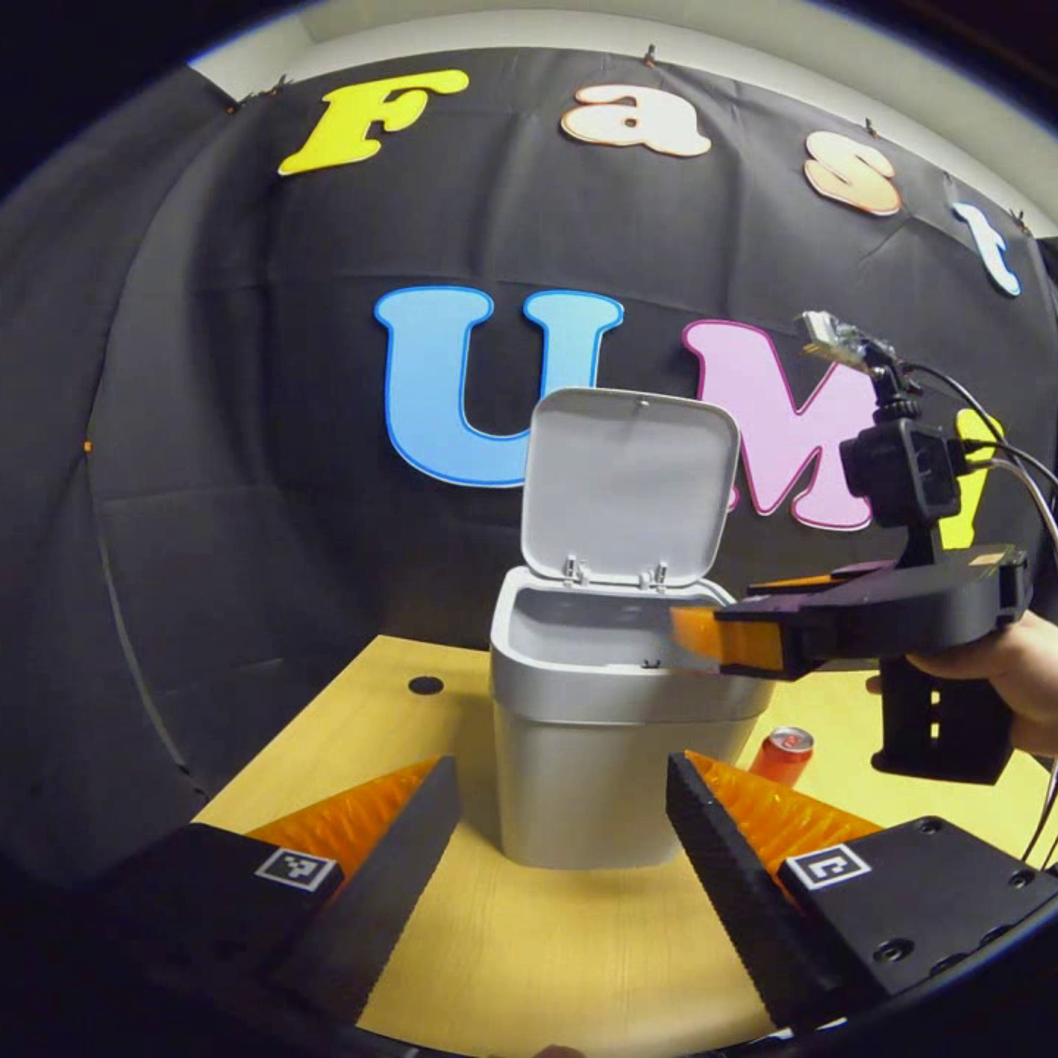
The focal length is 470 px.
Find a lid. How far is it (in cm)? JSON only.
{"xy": [628, 450], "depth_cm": 42.0}
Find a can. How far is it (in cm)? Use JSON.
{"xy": [783, 754], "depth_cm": 43.8}
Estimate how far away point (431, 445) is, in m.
0.61
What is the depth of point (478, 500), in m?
0.65
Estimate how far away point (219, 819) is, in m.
0.32
